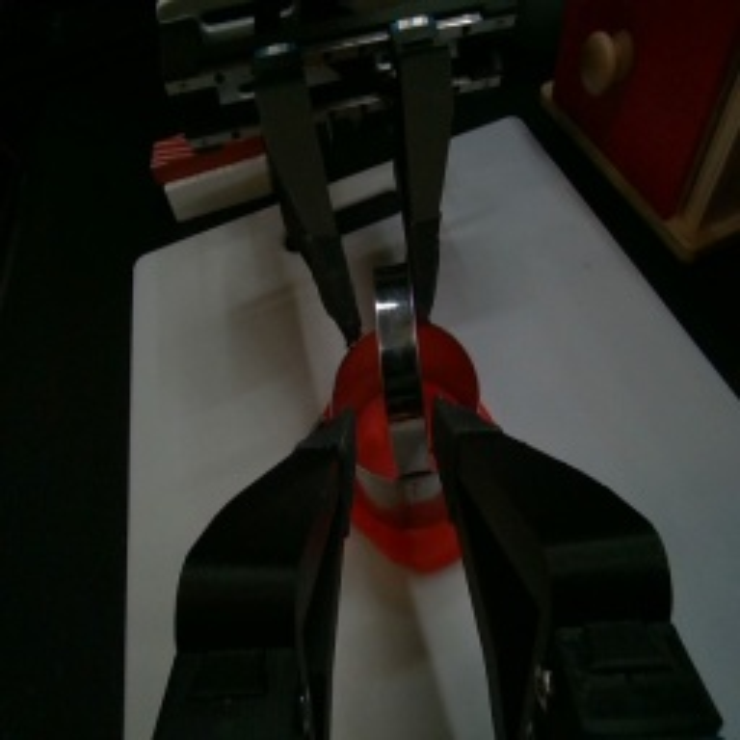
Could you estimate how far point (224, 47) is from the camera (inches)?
~6.6 in
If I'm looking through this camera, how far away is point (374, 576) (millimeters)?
~187 mm
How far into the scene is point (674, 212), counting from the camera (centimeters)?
~24.6 cm
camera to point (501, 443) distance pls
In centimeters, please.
~10.7 cm
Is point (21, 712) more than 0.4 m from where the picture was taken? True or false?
false
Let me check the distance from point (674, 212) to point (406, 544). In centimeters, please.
~20.4 cm
